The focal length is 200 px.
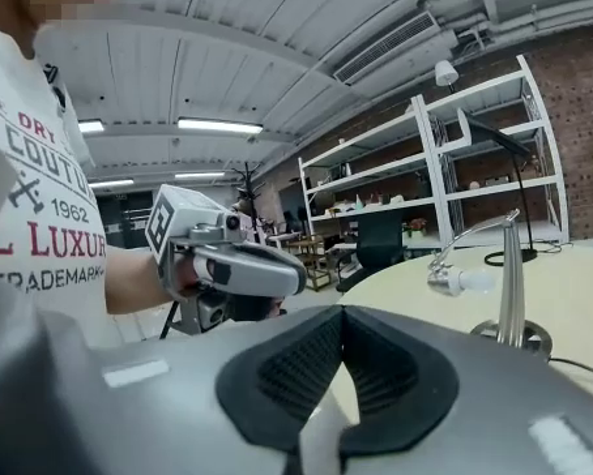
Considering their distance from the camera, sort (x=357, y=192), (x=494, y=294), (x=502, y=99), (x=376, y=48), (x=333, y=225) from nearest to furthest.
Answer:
1. (x=494, y=294)
2. (x=502, y=99)
3. (x=376, y=48)
4. (x=357, y=192)
5. (x=333, y=225)

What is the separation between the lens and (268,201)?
5.231 metres

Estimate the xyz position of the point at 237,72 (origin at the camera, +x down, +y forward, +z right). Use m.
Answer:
(-1.832, 1.814, -0.780)

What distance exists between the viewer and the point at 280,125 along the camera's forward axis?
10.879ft

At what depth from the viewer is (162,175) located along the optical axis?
15.220 feet

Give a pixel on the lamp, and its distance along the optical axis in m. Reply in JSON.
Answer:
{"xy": [511, 272], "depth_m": 0.174}

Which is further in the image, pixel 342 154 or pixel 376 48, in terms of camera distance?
pixel 342 154

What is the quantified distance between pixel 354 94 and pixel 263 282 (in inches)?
127.00

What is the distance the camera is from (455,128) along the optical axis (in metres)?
1.440

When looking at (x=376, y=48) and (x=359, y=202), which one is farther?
(x=359, y=202)

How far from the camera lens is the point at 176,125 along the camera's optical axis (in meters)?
2.716

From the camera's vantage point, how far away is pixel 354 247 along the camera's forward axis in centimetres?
226.8

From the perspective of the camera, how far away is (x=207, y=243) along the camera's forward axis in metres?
0.188

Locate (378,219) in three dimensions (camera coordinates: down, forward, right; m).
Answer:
(-0.153, 1.690, 0.743)

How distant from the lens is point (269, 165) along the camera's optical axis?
15.717 feet

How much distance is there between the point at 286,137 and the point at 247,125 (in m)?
1.330

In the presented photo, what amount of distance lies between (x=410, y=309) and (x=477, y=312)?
0.555ft

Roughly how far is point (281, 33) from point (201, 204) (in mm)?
2160
